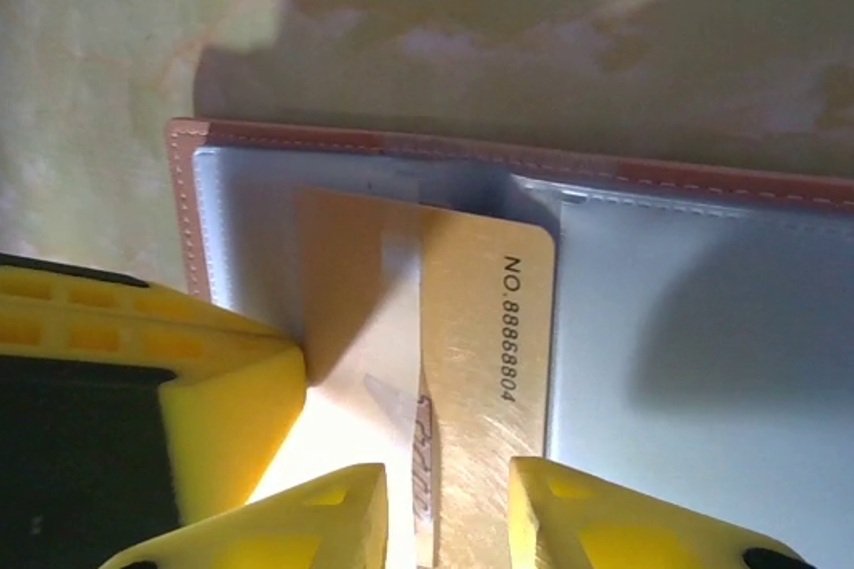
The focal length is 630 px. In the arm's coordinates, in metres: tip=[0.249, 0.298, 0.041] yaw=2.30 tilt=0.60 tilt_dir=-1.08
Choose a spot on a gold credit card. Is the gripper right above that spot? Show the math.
Gold credit card: pixel (483, 343)
Spot straight below the gripper: (505, 430)
Gap right in the image ~ -0.004 m
Gap up in the image ~ 0.015 m
Image right, in the arm's axes = (cos(yaw), sin(yaw)) = (cos(2.30), sin(2.30)) = (-0.666, 0.746)
Image up, in the arm's axes = (-sin(yaw), cos(yaw)) = (-0.746, -0.666)
Move = gap right * image right + gap up * image up = -0.004 * (-0.666, 0.746) + 0.015 * (-0.746, -0.666) = (-0.009, -0.013) m
New position = tip + move = (0.249, 0.298) + (-0.009, -0.013) = (0.240, 0.285) m
Distance to move = sqrt((-0.009)**2 + (-0.013)**2) = 0.016 m
Lined up (within 0.02 m)? 0.016 < 0.02, so yes
